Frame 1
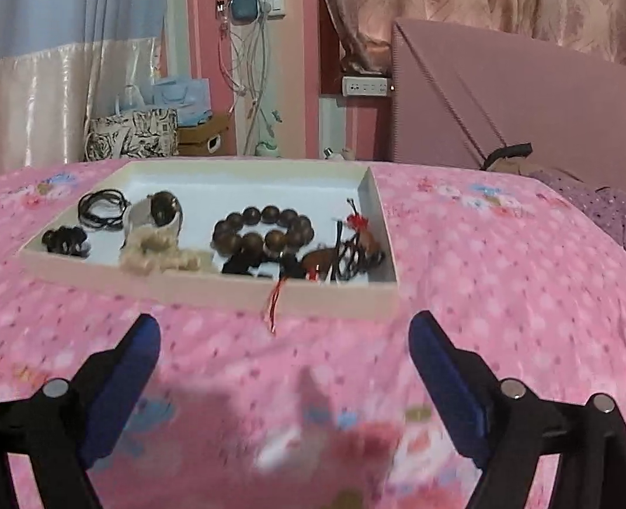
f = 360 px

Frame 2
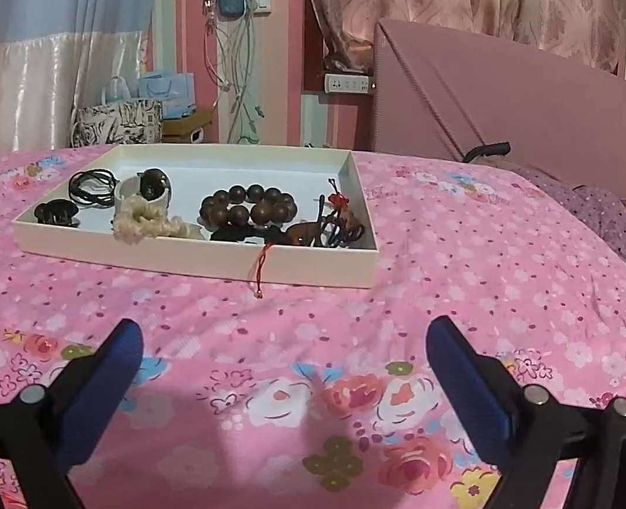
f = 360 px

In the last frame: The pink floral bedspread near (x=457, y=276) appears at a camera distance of 28.0 cm.
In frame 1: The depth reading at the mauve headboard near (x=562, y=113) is 93.5 cm.
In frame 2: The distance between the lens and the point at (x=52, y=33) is 50.3 cm.
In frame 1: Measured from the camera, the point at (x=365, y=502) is 14.1 cm away.
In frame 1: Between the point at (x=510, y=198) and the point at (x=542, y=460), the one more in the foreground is the point at (x=542, y=460).
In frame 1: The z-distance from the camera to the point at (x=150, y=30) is 94.8 cm.
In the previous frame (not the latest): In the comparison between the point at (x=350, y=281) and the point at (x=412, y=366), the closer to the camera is the point at (x=412, y=366).
